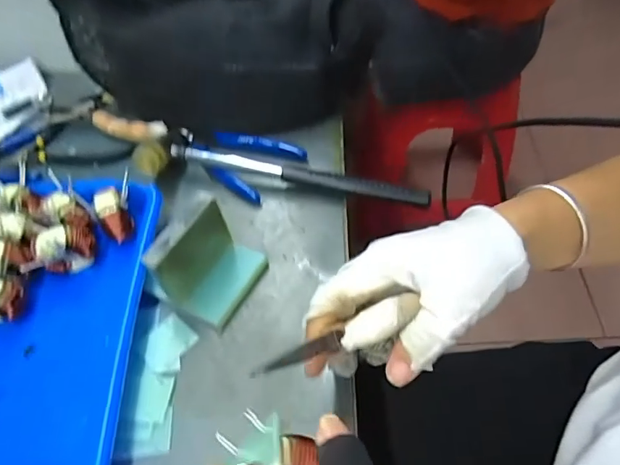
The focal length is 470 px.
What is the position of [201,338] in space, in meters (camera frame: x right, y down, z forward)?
(-0.076, 0.076, 0.339)

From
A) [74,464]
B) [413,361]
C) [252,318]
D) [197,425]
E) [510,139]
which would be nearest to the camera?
[413,361]

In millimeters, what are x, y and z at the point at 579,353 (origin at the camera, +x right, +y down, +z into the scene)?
(289, 129, 481)

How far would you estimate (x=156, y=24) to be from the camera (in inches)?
16.04

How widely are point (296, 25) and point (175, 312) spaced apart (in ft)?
0.841

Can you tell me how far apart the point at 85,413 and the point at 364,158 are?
0.789 m

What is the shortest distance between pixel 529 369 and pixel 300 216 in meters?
0.306

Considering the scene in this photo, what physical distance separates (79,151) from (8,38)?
16.3 cm

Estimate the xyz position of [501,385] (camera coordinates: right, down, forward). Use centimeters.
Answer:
(20.6, 16.4, 48.6)

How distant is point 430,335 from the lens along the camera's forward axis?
0.233 m

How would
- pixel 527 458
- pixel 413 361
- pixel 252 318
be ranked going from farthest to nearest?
pixel 527 458
pixel 252 318
pixel 413 361

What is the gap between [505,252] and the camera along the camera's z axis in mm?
251

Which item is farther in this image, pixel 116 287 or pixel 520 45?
pixel 520 45

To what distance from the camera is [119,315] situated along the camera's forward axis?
0.352 m

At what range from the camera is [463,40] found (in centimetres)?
77.4

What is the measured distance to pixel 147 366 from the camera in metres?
0.327

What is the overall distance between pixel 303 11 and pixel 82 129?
247mm

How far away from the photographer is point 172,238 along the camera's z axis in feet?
1.025

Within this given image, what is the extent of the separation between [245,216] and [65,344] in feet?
0.531

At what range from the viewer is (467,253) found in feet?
0.825

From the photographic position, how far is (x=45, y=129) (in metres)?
0.478

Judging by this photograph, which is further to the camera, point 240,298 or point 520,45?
point 520,45

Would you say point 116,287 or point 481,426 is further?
point 481,426
